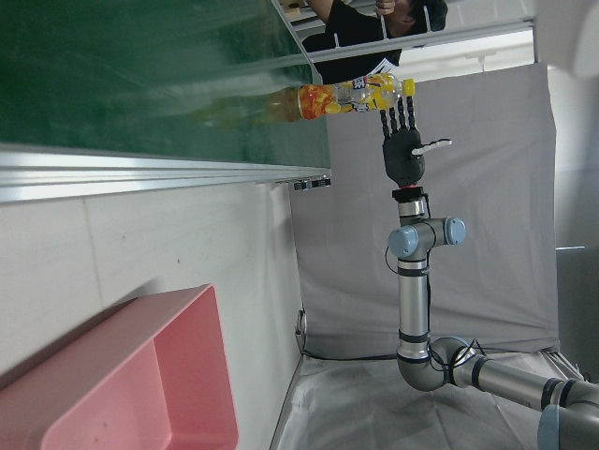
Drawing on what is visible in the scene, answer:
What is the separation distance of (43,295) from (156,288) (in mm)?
218

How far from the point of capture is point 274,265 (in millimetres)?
1335

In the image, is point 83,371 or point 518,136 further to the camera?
point 518,136

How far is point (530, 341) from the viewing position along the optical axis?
156.1 cm

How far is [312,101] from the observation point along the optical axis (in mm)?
899

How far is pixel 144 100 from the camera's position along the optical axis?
0.250m

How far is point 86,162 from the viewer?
0.640ft

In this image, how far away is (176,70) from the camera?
11.73 inches

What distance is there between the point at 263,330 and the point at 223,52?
2.844 ft

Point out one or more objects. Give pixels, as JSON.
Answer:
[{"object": "bottle", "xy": [352, 97]}]

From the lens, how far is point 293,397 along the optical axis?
4.308ft

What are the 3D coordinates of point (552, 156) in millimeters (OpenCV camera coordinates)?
(858, -234, 1468)

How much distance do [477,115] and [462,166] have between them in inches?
7.02

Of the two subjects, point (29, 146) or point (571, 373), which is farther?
point (571, 373)

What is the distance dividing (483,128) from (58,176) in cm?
153.9

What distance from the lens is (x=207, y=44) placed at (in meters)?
0.365

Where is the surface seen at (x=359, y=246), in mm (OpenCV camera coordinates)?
(222, 80, 1626)

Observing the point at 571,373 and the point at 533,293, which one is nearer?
the point at 571,373
